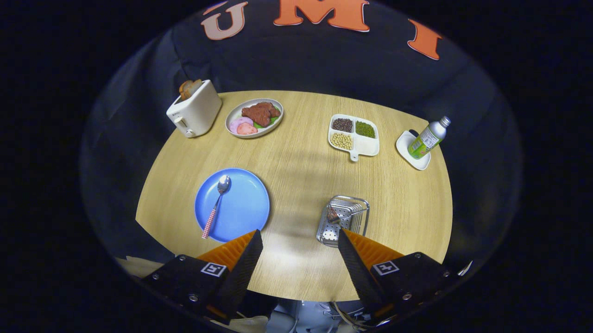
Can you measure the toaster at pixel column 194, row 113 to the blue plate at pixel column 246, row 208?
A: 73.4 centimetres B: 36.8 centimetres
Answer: B: 36.8 centimetres
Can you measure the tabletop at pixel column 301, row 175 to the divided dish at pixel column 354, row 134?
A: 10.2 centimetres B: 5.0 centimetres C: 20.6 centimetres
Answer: C: 20.6 centimetres
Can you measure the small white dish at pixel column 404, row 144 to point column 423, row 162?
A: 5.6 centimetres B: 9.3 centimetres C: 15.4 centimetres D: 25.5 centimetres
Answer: B: 9.3 centimetres
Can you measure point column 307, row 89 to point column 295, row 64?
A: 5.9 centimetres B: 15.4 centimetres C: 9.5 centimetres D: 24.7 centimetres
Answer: B: 15.4 centimetres
